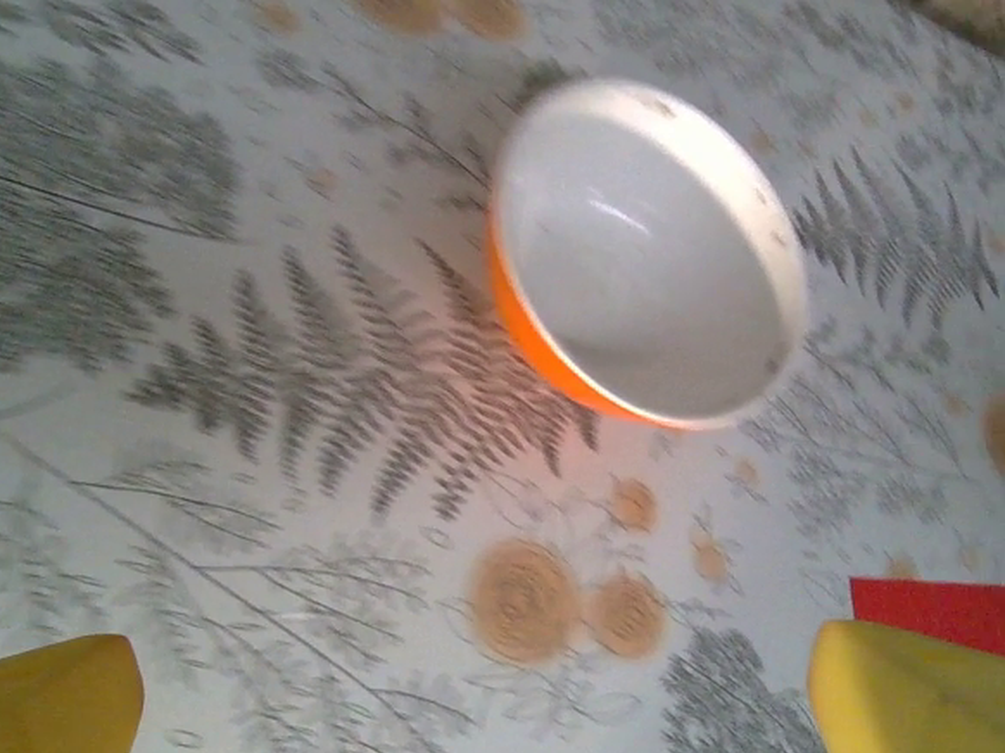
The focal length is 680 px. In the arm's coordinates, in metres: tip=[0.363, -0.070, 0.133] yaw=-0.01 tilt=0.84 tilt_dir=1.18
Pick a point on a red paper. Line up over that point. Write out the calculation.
Red paper: pixel (962, 613)
Going straight down, the gripper lands at: (317, 648)
Offset right in the picture ≈ 0.288 m
Offset up in the picture ≈ 0.009 m
Picture right, in the arm's axes = (cos(yaw), sin(yaw)) = (cos(-0.01), sin(-0.01)) = (1.000, -0.010)
Picture up, in the arm's axes = (-sin(yaw), cos(yaw)) = (0.010, 1.000)
Move = offset right × picture right + offset up × picture up = 0.288 × (1.000, -0.010) + 0.009 × (0.010, 1.000) = (0.288, 0.006) m
Target = tip + move = (0.363, -0.070) + (0.288, 0.006) = (0.651, -0.064) m
Length of the move = √(0.288² + 0.006²) = 0.288 m
Already lined up (within 0.02 m)? 0.288 ≥ 0.02, so no
